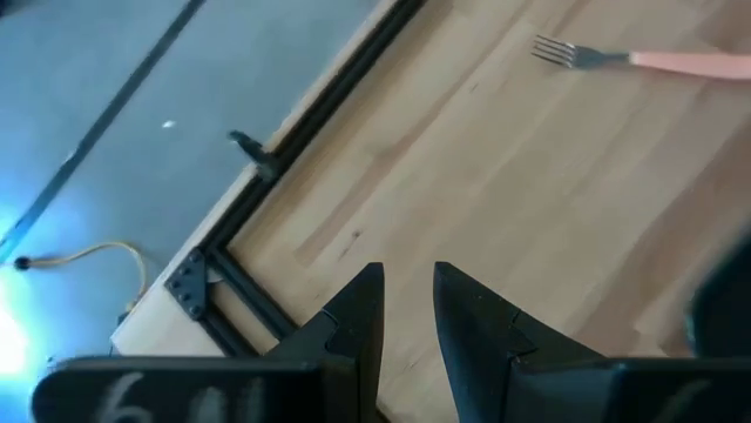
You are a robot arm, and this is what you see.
How far forward must the end effector still travel before its fingertips draw level with the black frame rail (centimetres)?

27.6

Is the black frame rail on the gripper's right or left side?

left

For the gripper to line up with the fork, what vertical move in the end effector's frame is needed (centimetres)? Positive means down.

-6.5

From the gripper's perspective, how far above or below its aim is the black frame rail (centimetres)? Use signs: + is down.

+16.7

Distance of the fork from the lens (centimetres)?

33.9

how far is the fork off the gripper centerline, left or right (centimetres)? Count right as positive.

+30.2

